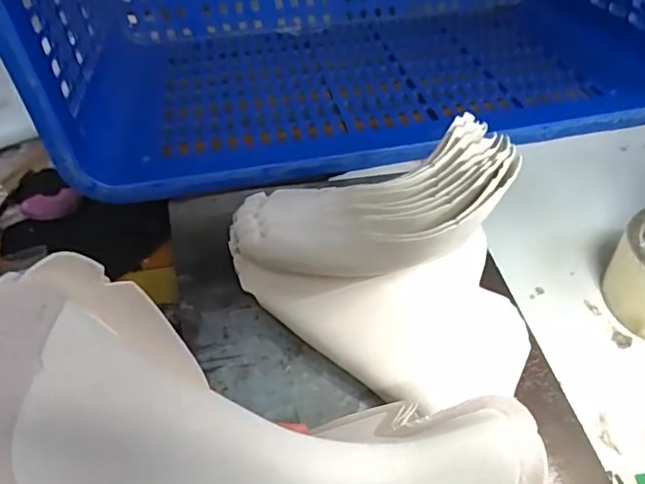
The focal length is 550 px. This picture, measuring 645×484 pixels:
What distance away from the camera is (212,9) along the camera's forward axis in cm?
82.0

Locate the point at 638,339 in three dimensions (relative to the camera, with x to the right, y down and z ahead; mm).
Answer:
(244, 75, 390)

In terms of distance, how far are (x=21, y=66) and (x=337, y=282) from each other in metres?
0.277

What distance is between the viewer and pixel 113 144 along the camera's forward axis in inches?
22.09

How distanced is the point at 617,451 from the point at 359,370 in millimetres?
183

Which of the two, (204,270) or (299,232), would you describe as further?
(204,270)

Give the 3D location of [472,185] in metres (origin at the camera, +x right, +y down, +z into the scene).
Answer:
(0.079, -0.027, 0.283)

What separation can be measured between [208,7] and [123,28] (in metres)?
0.112

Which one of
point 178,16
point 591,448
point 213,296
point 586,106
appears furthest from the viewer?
point 178,16

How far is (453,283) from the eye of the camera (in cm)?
39.3

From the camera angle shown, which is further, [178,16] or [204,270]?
[178,16]

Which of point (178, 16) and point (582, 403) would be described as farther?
point (178, 16)

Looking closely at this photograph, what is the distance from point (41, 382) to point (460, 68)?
0.625 metres

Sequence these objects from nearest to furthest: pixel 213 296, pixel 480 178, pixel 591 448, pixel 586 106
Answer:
pixel 480 178 < pixel 591 448 < pixel 213 296 < pixel 586 106

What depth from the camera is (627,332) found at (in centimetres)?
39.5

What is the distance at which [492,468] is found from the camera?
0.199 meters

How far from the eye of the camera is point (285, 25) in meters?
0.832

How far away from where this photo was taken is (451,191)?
11.36 inches

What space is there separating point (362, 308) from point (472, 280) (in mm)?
89

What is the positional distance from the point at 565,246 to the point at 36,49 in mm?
454

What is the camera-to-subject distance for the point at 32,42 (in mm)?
477

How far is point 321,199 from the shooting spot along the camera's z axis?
363mm

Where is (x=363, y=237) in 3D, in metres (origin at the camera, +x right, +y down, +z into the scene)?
(0.024, 0.000, 0.305)
